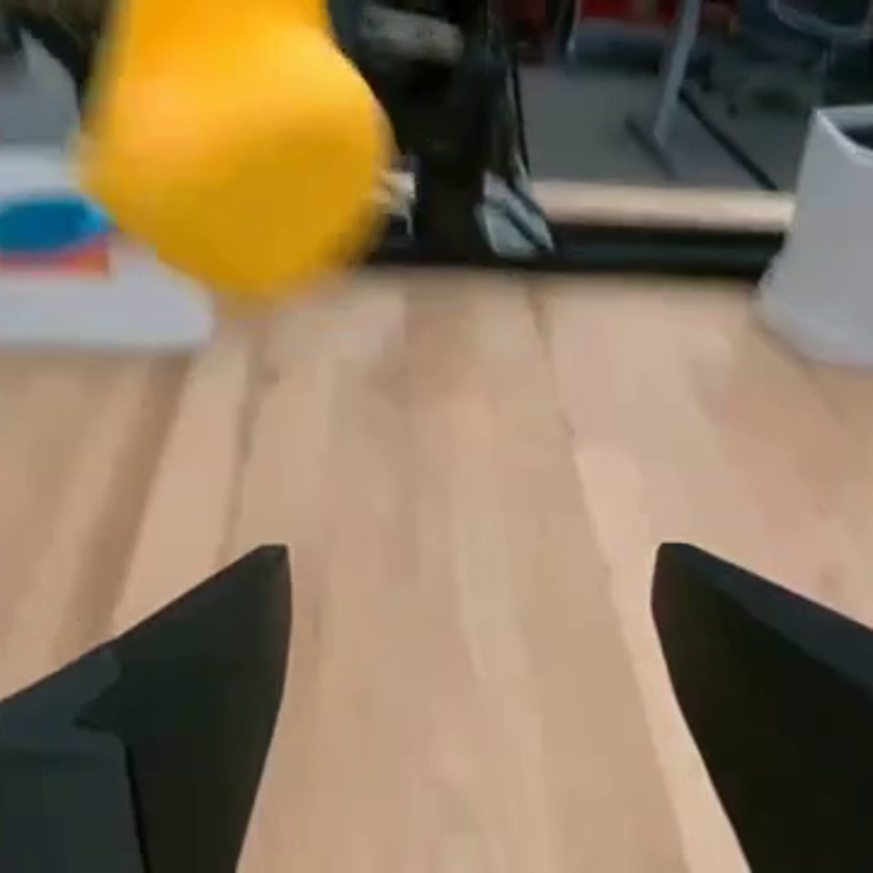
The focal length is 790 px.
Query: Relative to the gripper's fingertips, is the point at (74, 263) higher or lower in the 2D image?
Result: higher
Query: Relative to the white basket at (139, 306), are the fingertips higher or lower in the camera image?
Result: lower
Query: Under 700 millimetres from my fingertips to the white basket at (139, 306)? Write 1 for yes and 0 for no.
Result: 1
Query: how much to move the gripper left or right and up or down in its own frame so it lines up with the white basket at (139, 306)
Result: 165 millimetres left, 34 millimetres down
